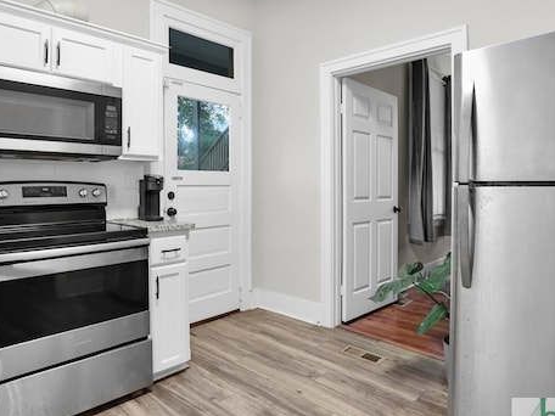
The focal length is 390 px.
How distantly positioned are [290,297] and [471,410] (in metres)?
1.96

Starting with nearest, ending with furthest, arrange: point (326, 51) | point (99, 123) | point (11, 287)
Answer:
1. point (11, 287)
2. point (99, 123)
3. point (326, 51)

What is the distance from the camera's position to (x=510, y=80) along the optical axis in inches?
59.4

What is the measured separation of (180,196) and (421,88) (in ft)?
9.34

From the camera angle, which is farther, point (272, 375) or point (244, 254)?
point (244, 254)

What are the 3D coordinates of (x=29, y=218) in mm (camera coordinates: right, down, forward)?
(-1388, 58, 2086)

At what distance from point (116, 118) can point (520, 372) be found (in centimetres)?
226

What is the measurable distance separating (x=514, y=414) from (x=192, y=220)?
7.73 feet

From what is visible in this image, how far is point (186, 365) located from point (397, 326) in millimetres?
1773

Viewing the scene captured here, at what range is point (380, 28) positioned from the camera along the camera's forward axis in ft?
9.37

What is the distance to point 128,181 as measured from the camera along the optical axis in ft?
8.76

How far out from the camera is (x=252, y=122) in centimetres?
367

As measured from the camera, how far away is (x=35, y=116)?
75.1 inches

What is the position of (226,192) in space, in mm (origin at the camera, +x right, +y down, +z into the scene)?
(-460, -139, 3474)

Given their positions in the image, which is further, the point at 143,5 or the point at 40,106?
the point at 143,5

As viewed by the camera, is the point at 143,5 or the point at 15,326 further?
the point at 143,5

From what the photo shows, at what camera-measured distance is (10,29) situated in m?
1.83

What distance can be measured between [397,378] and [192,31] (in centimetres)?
292

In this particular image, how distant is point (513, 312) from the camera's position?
155cm

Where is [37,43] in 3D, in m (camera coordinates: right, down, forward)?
(-1.26, -0.87, 1.92)

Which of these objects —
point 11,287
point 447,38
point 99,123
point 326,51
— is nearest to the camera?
point 11,287

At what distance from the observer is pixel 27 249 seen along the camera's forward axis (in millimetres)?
1670

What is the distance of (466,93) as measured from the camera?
5.24 feet
